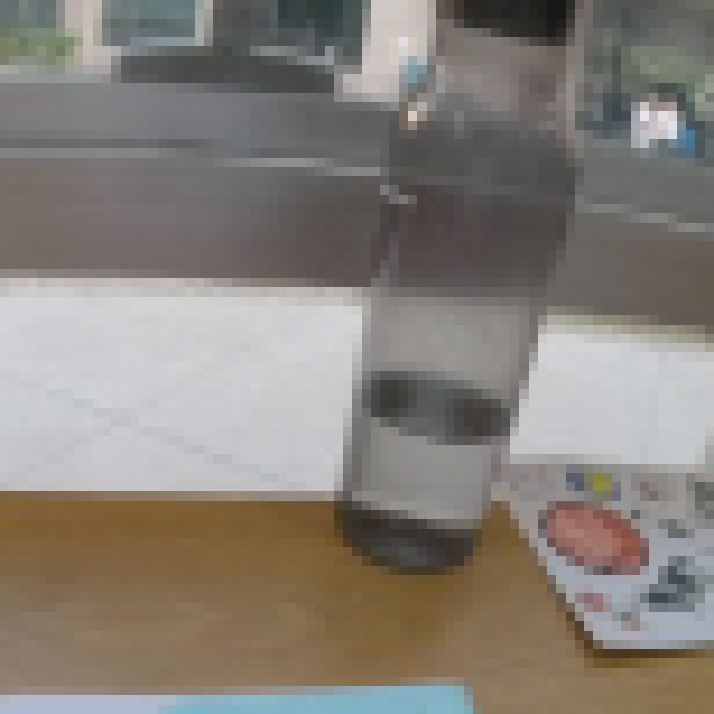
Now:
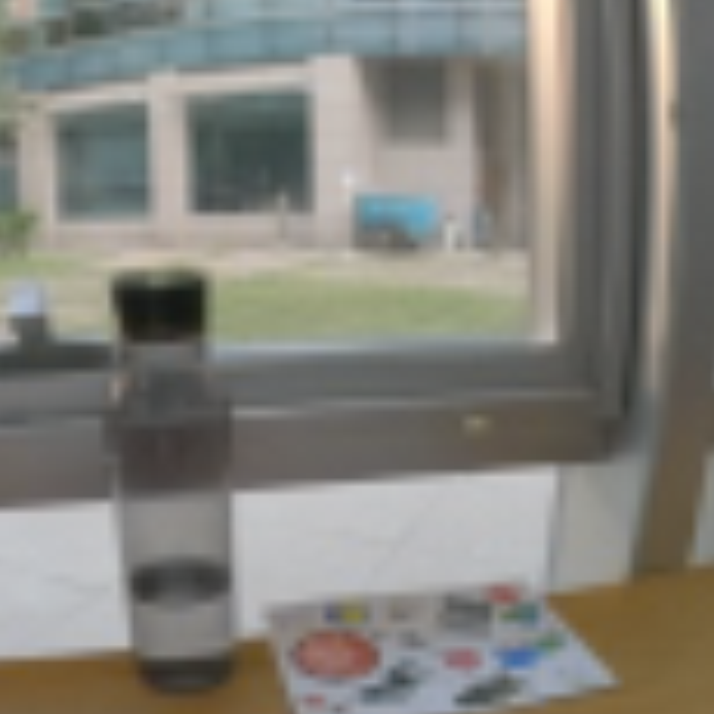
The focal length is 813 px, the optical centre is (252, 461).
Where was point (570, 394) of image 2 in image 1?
out of view
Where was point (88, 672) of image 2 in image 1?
[264, 524]
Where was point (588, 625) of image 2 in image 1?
out of view
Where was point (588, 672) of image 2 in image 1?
out of view
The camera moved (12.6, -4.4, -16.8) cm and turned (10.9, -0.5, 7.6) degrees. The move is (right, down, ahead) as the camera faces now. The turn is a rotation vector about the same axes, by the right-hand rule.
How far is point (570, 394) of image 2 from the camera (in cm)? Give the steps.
In image 1: out of view, so can't triangulate
Depth ≈ 60.9 cm
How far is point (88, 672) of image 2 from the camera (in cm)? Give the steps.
In image 1: (264, 524)
Lens distortion: too large to triangulate
Depth ≈ 52.1 cm
